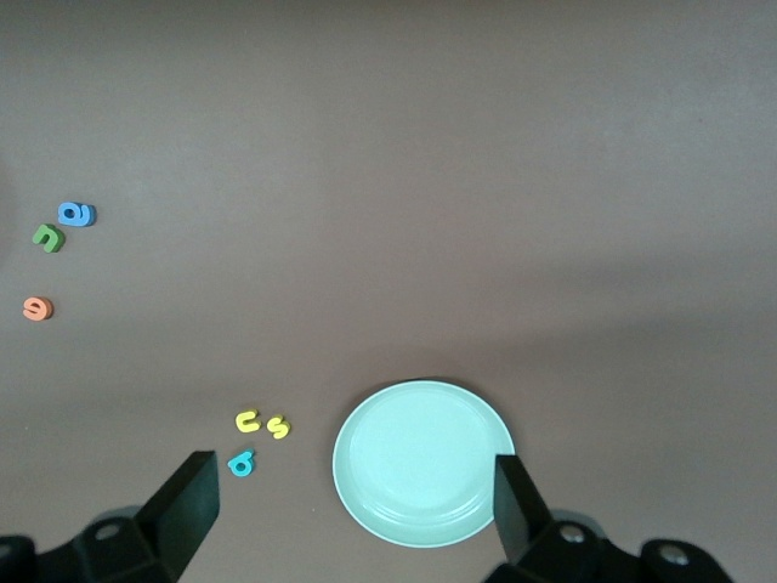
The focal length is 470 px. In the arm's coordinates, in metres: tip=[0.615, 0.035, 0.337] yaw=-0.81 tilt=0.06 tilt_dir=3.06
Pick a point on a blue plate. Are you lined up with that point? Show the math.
Blue plate: pixel (417, 448)
Going straight down, the gripper lands at: (391, 300)
Gap right in the image ≈ 0.027 m
Gap up in the image ≈ -0.168 m
Image right, in the arm's axes = (cos(yaw), sin(yaw)) = (cos(-0.81), sin(-0.81)) = (0.689, -0.724)
Image up, in the arm's axes = (-sin(yaw), cos(yaw)) = (0.724, 0.689)
Move = gap right × image right + gap up × image up = 0.027 × (0.689, -0.724) + (-0.168) × (0.724, 0.689) = (-0.103, -0.135) m
Goal = tip + move = (0.615, 0.035) + (-0.103, -0.135) = (0.512, -0.100) m
Length of the move = √((-0.103)² + (-0.135)²) = 0.170 m
Lined up (within 0.02 m)? 0.170 ≥ 0.02, so no
